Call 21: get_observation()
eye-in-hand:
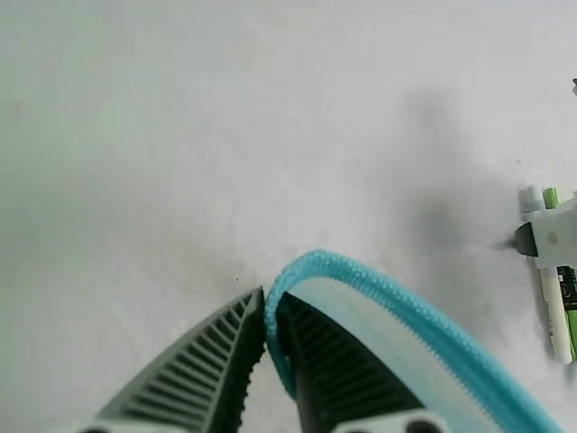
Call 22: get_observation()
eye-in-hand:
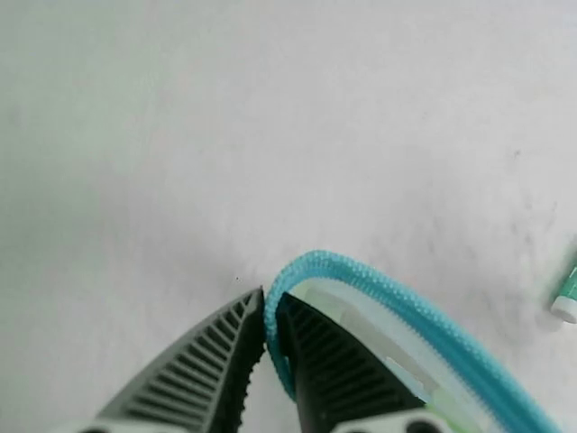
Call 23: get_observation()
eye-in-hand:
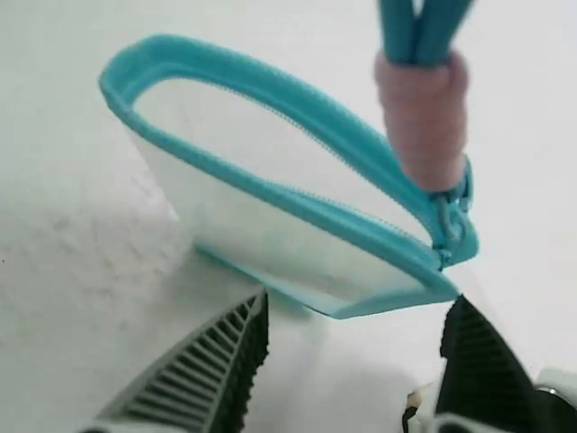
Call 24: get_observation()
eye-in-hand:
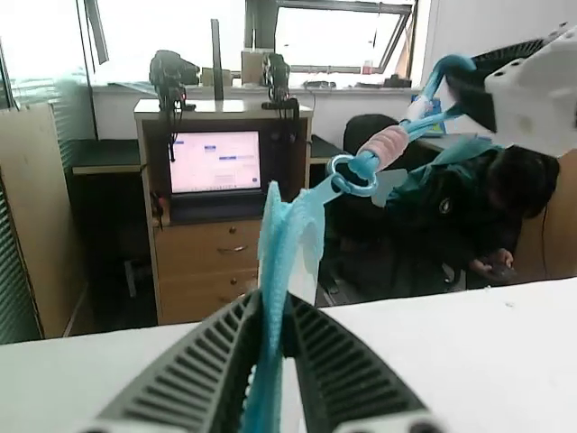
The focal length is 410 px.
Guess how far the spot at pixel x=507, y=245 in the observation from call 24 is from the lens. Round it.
156 cm

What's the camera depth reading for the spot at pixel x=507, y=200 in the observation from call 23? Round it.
39 cm

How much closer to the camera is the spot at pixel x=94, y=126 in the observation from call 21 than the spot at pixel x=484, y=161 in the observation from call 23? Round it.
9 cm

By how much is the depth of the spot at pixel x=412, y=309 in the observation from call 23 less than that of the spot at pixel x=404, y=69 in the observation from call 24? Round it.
236 cm

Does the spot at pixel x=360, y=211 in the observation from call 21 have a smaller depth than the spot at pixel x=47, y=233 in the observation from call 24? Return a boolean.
true

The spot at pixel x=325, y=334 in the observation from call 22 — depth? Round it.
11 cm

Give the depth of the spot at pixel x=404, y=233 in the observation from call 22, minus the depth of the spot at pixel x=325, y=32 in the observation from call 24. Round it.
-215 cm

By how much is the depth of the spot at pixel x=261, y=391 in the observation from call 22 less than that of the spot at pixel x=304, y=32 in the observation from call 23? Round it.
12 cm

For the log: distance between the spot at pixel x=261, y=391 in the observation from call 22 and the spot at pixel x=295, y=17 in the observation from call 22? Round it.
30 cm

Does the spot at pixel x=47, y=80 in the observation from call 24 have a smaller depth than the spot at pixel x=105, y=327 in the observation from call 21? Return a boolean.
false

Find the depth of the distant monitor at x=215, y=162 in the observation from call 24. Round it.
149 cm

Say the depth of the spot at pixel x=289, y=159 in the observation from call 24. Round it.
149 cm

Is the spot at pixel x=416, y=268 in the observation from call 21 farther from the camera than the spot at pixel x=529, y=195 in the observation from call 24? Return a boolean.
false

